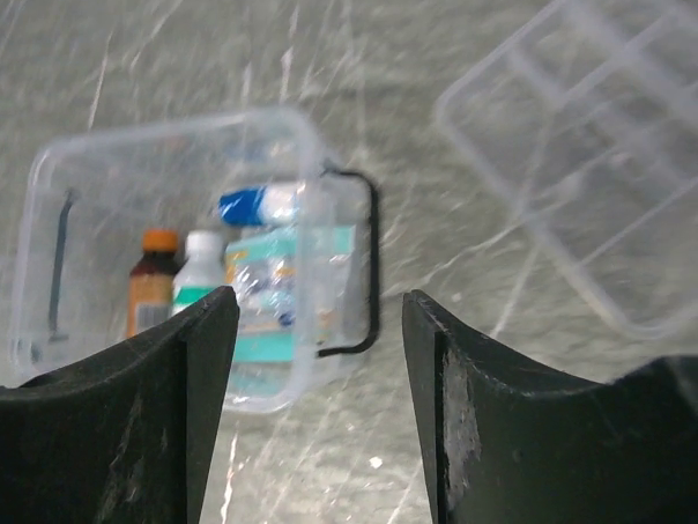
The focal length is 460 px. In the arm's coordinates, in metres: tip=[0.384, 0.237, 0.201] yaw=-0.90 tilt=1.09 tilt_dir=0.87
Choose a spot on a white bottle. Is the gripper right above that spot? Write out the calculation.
White bottle: at (201, 275)
Going straight down, the gripper lands at: (431, 309)
Offset right in the image ≈ -0.167 m
Offset up in the image ≈ 0.026 m
Image right, in the arm's axes = (cos(yaw), sin(yaw)) = (cos(-0.90), sin(-0.90)) = (0.622, -0.783)
Image up, in the arm's axes = (-sin(yaw), cos(yaw)) = (0.783, 0.622)
Move = offset right * image right + offset up * image up = -0.167 * (0.622, -0.783) + 0.026 * (0.783, 0.622) = (-0.084, 0.147) m
New position = tip + move = (0.384, 0.237) + (-0.084, 0.147) = (0.300, 0.384) m
Length of the move = sqrt((-0.084)^2 + 0.147^2) = 0.169 m
Lined up (within 0.02 m)? 0.169 >= 0.02, so no
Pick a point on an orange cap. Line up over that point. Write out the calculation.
Orange cap: at (157, 240)
Going straight down, the gripper lands at: (431, 309)
Offset right in the image ≈ -0.217 m
Offset up in the image ≈ 0.058 m
Image right, in the arm's axes = (cos(yaw), sin(yaw)) = (cos(-0.90), sin(-0.90)) = (0.622, -0.783)
Image up, in the arm's axes = (-sin(yaw), cos(yaw)) = (0.783, 0.622)
Move = offset right * image right + offset up * image up = -0.217 * (0.622, -0.783) + 0.058 * (0.783, 0.622) = (-0.090, 0.206) m
New position = tip + move = (0.384, 0.237) + (-0.090, 0.206) = (0.294, 0.443) m
Length of the move = sqrt((-0.090)^2 + 0.206^2) = 0.225 m
Lined up to begin with (within 0.02 m)? 0.225 >= 0.02, so no
